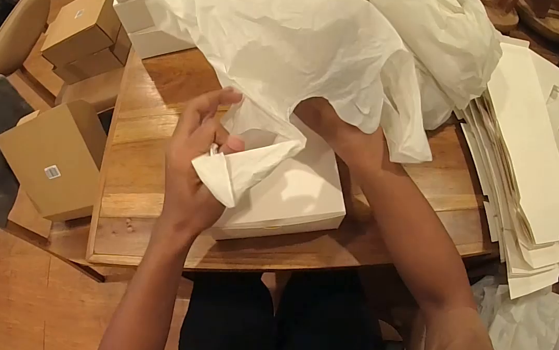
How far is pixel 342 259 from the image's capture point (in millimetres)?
397

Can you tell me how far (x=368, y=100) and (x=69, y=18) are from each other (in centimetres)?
104.4

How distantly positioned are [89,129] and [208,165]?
0.534 meters

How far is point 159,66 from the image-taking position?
559 millimetres

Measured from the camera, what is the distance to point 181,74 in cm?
54.6

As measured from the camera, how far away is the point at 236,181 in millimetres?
249

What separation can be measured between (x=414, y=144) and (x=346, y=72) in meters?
0.098

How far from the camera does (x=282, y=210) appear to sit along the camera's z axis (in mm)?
353

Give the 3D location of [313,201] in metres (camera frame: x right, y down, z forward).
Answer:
(0.038, 0.029, 0.355)

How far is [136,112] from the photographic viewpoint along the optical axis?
0.513 metres

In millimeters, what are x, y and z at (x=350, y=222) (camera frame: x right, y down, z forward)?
(95, 61, 414)

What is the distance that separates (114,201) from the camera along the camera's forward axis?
437mm

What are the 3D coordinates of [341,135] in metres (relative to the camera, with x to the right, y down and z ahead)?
(0.064, -0.040, 0.324)

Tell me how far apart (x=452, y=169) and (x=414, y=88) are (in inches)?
8.22

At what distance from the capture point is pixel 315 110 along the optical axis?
1.056 ft

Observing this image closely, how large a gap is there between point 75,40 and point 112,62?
14.8cm

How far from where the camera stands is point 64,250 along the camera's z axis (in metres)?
0.766

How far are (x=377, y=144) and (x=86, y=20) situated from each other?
93.0cm
